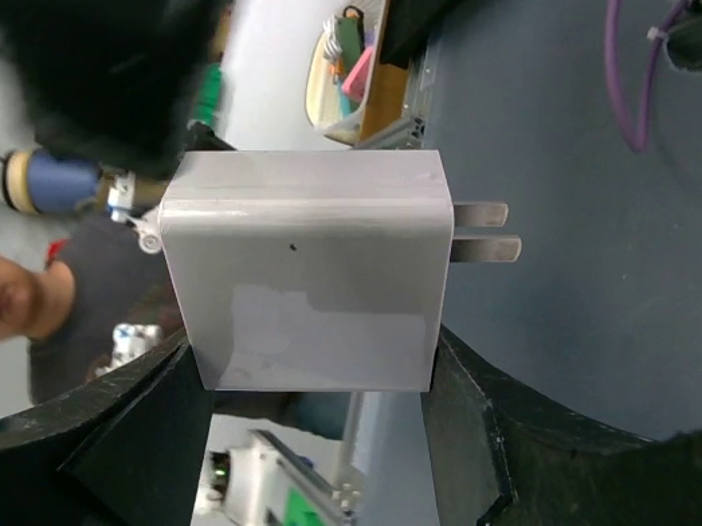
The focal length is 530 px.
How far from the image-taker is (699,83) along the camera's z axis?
0.385 m

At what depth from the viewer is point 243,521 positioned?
896 mm

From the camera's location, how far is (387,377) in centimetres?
12.2

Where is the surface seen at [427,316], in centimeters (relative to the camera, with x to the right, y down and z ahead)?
(1.6, 1.1, 11.0)

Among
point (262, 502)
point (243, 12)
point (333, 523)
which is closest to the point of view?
point (333, 523)

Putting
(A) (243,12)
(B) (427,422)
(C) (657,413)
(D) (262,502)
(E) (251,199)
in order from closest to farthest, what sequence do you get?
(E) (251,199) → (B) (427,422) → (C) (657,413) → (D) (262,502) → (A) (243,12)

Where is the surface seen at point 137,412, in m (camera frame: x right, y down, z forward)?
(-0.035, 0.025, 0.086)

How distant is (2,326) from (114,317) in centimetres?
18.7

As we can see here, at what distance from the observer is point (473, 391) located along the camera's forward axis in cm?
8.9

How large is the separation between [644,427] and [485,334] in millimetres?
189

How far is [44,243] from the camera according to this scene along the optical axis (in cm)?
197.6

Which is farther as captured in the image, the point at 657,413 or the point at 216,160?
the point at 657,413

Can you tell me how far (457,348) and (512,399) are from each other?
1.05 inches

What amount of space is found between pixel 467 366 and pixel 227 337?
1.99 inches

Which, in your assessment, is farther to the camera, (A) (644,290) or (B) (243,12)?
(B) (243,12)

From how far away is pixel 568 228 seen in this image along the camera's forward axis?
468 mm

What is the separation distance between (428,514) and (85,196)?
1766 mm

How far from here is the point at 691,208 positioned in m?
0.370

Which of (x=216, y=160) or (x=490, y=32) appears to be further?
(x=490, y=32)

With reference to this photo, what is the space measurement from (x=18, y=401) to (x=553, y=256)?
2028mm

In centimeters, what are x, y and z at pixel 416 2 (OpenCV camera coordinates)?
(10.0, -39.7, 79.5)

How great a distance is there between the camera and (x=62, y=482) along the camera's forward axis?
6.3 cm

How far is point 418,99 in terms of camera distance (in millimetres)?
775
